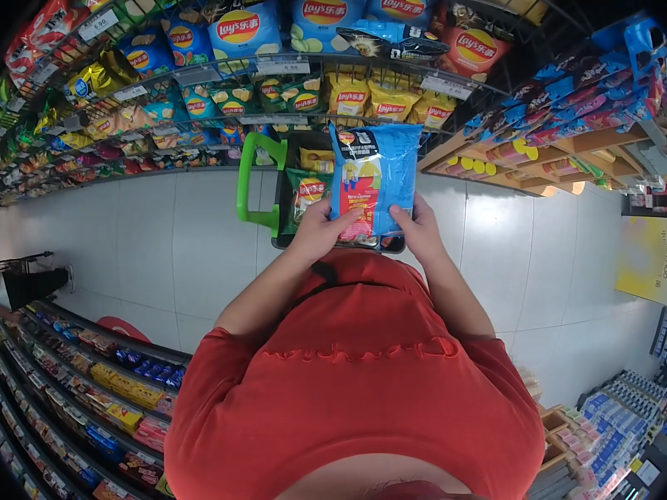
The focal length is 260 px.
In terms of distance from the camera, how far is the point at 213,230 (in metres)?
1.36

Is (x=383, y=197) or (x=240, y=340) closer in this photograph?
(x=240, y=340)

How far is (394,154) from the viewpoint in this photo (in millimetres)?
340

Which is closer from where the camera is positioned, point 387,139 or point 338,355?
point 338,355

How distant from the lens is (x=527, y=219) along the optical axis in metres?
1.36

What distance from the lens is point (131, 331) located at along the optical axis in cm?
139.6

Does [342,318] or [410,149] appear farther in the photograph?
[410,149]

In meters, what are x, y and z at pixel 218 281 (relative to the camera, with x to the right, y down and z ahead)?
(-0.686, 0.183, 1.410)

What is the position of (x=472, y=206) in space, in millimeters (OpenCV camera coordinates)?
(838, -265, 1367)

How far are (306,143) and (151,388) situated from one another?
1.50 metres

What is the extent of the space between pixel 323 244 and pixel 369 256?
0.10 meters

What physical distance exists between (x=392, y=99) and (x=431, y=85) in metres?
0.17

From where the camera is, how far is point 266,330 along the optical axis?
35.8 centimetres

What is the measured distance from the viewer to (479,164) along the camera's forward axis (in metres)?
1.05

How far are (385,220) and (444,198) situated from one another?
114.4 cm

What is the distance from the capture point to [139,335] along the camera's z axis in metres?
1.37

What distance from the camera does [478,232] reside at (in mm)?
1384

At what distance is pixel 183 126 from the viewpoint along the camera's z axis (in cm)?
65.6

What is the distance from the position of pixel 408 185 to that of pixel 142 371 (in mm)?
1679

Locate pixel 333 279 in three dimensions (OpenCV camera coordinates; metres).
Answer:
(0.000, 0.046, 0.400)

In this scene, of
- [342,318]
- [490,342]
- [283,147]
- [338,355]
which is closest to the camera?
[338,355]

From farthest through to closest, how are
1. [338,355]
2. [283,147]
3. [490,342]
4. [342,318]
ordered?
[283,147] → [490,342] → [342,318] → [338,355]

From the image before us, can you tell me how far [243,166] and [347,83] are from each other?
0.33 m
